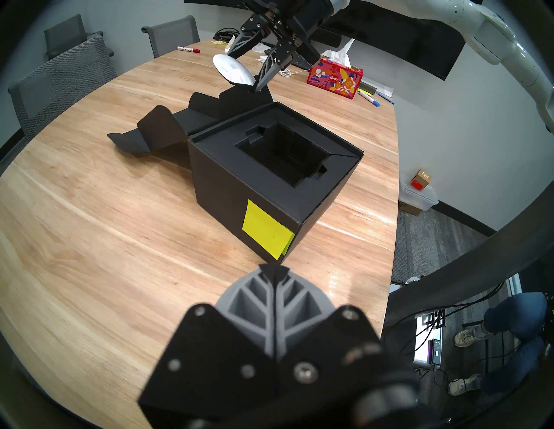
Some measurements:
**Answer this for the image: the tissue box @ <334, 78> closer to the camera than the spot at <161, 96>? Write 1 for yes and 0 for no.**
0

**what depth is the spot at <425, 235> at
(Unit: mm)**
1567

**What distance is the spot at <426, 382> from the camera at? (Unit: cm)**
93.4

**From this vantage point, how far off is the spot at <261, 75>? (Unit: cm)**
30.3

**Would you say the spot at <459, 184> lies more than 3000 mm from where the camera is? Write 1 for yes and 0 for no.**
0

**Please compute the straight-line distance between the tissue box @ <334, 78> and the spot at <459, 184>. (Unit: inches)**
56.4

